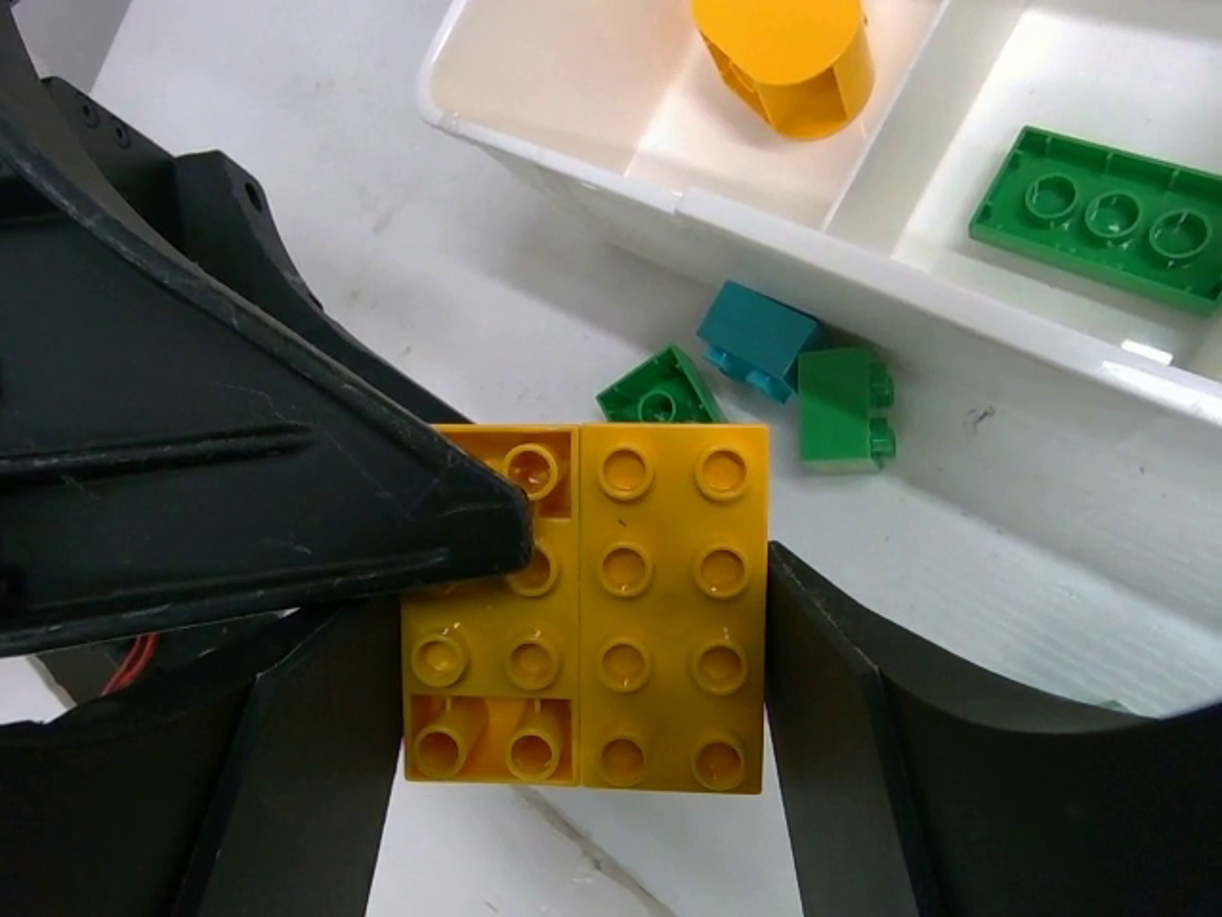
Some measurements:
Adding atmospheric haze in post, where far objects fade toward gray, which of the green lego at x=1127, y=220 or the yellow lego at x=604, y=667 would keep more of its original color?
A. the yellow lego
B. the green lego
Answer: A. the yellow lego
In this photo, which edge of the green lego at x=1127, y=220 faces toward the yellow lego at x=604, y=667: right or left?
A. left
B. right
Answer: A. left
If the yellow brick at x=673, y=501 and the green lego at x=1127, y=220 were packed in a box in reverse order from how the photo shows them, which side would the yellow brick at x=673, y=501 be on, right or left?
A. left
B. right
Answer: B. right
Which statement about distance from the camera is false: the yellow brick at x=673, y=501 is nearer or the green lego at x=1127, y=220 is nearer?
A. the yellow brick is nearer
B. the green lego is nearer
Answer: B. the green lego is nearer
